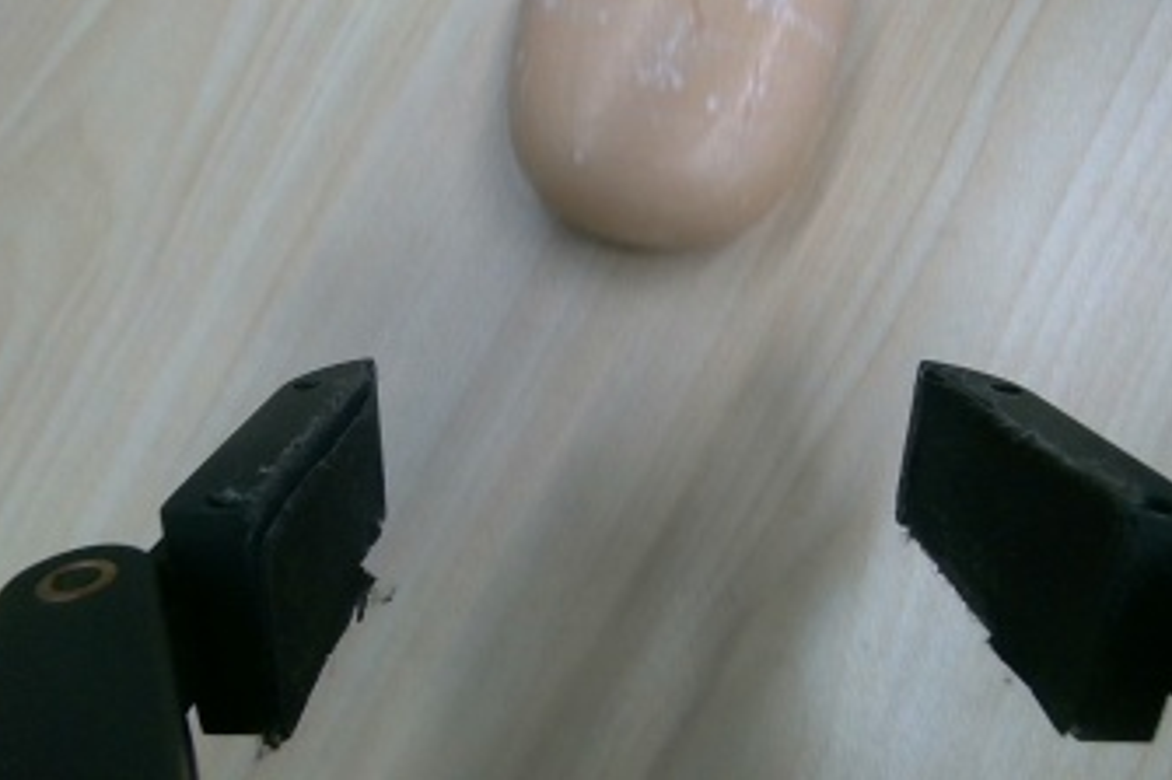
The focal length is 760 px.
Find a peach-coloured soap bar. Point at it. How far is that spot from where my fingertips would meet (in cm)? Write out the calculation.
Where the fingertips would meet: at (642, 411), depth ≈ 11.4 cm
Peach-coloured soap bar: at (683, 33), depth ≈ 12.5 cm
Forward = object depth − fingertip depth = 12.5 − 11.4 = 1.1 cm
Right of the fingertips ≈ 0.8 cm
Down from the fingertips ≈ -6.2 cm
Distance = √(forward² + right² + down²) = √(1.1² + 0.8² + (-6.2)²) = 6.3 cm
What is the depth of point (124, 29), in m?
0.169
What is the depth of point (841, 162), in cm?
14.7
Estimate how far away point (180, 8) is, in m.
0.168
